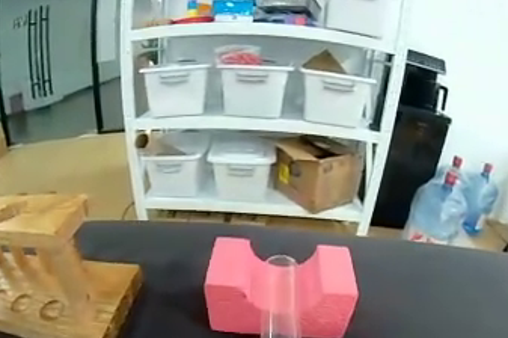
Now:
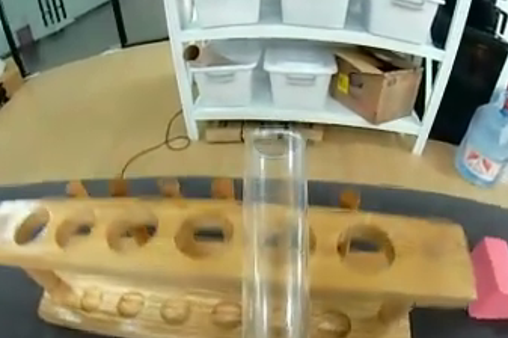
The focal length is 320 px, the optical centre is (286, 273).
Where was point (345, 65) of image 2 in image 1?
[283, 154]
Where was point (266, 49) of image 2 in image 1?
[213, 140]
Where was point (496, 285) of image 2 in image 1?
[208, 280]
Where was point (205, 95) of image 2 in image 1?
[156, 185]
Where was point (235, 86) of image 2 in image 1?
[183, 177]
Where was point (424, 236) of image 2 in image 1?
[53, 202]
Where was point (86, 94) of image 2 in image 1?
[59, 173]
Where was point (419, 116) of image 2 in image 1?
[361, 203]
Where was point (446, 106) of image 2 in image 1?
[389, 190]
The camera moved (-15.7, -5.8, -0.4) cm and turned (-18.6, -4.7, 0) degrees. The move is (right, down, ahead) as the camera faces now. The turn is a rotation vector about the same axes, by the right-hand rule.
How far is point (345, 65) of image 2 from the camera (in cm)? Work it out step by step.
Match in image 1: (283, 154)
Lens distortion: too large to triangulate
Depth by eye: about 115.2 cm
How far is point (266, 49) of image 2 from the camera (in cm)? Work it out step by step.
Match in image 1: (213, 140)
Lens distortion: too large to triangulate
Depth by eye: about 121.8 cm
